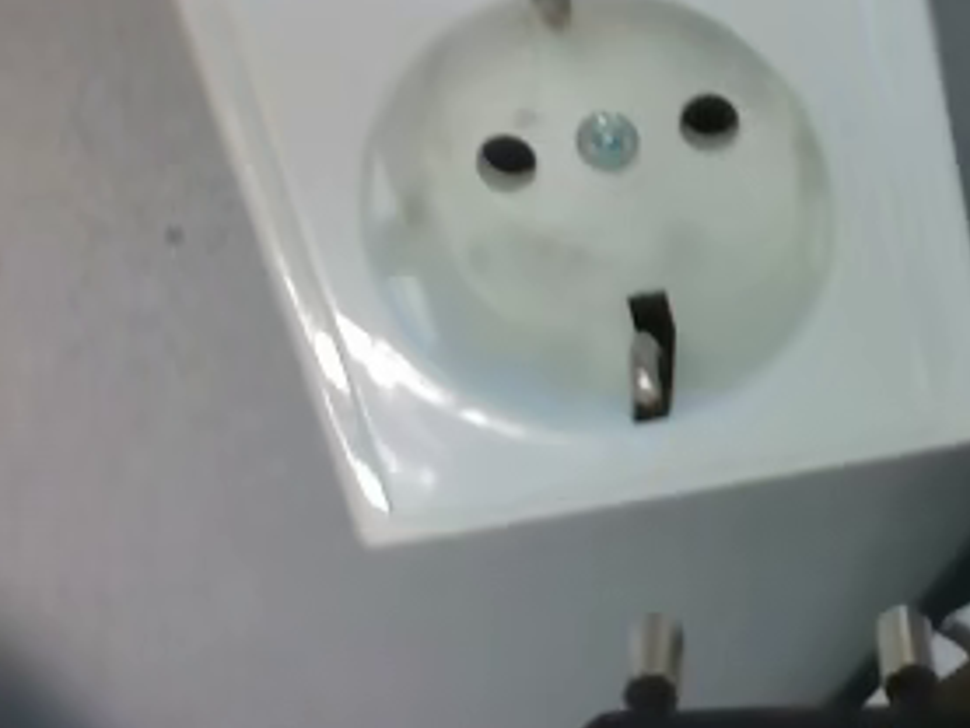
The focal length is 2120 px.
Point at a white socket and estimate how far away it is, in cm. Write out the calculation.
Location: (558, 1)
Opposite edges: (239, 172), (932, 47)
Size in the image = √((932 − 239)² + (172 − 47)²) = 704 px
True size ≈ 5.8 cm
Distance from the camera = focal length × true size ÷ size in the image = 2120 × 5.8 ÷ 704 = 17.5 cm
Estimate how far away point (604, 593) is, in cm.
25.4
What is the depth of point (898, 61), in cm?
17.4
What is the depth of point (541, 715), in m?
0.261
